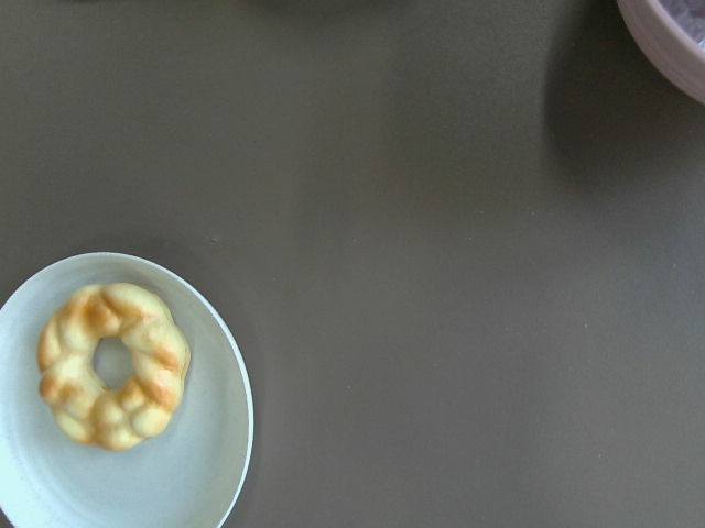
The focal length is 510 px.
Width across the donut @ <101, 417>, please. (in m) Return JSON. -> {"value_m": 0.097}
I want to know how far the donut @ <101, 417> is from the camera. (in m) Return JSON. -> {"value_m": 0.311}
